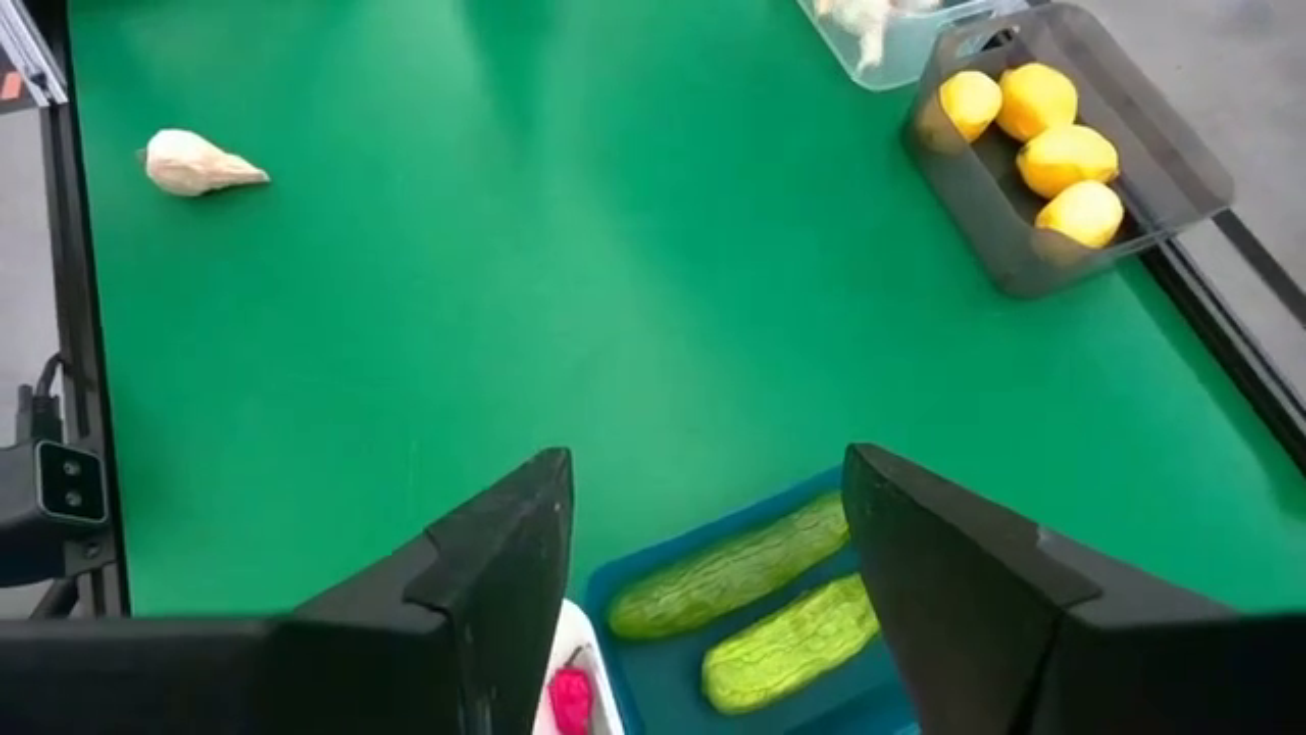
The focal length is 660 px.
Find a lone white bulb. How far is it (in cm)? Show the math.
Pixel: (201, 166)
Endpoints: (207, 139), (207, 192)
Apparent span = 192 - 139 = 53 px
Real span ≈ 3.8 cm
Depth = focal length × real span / apparent span = 660 × 3.8 / 53 = 47.3 cm
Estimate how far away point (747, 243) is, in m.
0.498
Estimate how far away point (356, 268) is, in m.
0.472
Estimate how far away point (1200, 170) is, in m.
0.457
